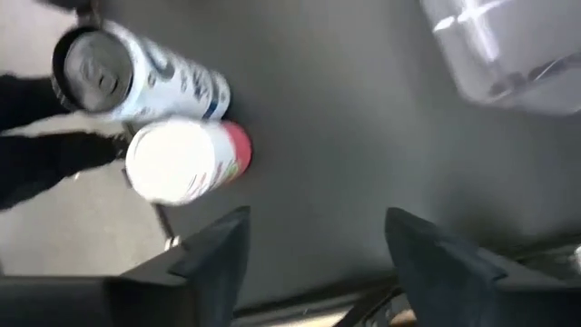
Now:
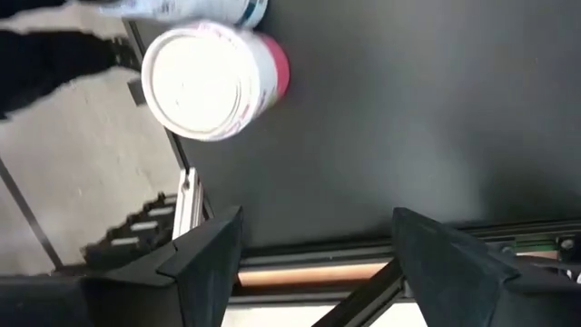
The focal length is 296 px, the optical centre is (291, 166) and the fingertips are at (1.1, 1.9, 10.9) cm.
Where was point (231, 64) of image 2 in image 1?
[192, 144]
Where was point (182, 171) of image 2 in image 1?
[168, 239]
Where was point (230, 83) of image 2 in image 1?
[192, 160]
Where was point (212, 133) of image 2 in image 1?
[179, 196]
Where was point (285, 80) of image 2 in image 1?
[246, 154]
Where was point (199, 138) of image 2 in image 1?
[171, 204]
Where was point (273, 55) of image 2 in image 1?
[232, 137]
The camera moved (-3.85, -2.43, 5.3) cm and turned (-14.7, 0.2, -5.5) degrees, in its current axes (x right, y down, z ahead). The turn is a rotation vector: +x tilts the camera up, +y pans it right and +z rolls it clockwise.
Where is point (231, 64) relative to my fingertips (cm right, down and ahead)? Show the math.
Same point in image 1: (192, 144)
Lens distortion: small
Corrected for the turn = (192, 144) rotated by (14.7, -0.2, 5.5) degrees = (192, 54)
Disparity in x = 192 − 231 = -39 px
Pixels from centre = 192 − 291 = -99 px
Depth = (focal length × move right − pixels from centre × move ahead) / disparity = (296 × (-3.85) − (-99) × 5.3) / (-39) = (-1139.6 − (-524.7)) / (-39) = -614.9 / (-39) = 15.8 cm
Right of the camera = (x − centre x) × depth / focal length = (231 − 291) × 15.8 / 296 = -3.2 cm
Down from the camera = (y − centre y) × depth / focal length = (64 − 166) × 15.8 / 296 = -5.4 cm
From the fingertips = (right, down, depth) − fingertips = (-3.2, -5.4, 15.8) − (1.1, 1.9, 10.9) = (-4.3, -7.3, 4.9) cm
Would closing now pinch that exact spot? no
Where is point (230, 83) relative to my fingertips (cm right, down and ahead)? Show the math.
Same point in image 1: (192, 160)
Lens distortion: small
Corrected for the turn = (192, 160) rotated by (14.7, -0.2, 5.5) degrees = (191, 72)
Disparity in x = 191 − 230 = -39 px
Pixels from centre = 191 − 291 = -100 px
Depth = (focal length × move right − pixels from centre × move ahead) / disparity = (296 × (-3.85) − (-100) × 5.3) / (-39) = (-1139.6 − (-530)) / (-39) = -609.6 / (-39) = 15.6 cm
Right of the camera = (x − centre x) × depth / focal length = (230 − 291) × 15.6 / 296 = -3.2 cm
Down from the camera = (y − centre y) × depth / focal length = (83 − 166) × 15.6 / 296 = -4.4 cm
From the fingertips = (right, down, depth) − fingertips = (-3.2, -4.4, 15.6) − (1.1, 1.9, 10.9) = (-4.3, -6.3, 4.7) cm
Would closing now pinch that exact spot? no
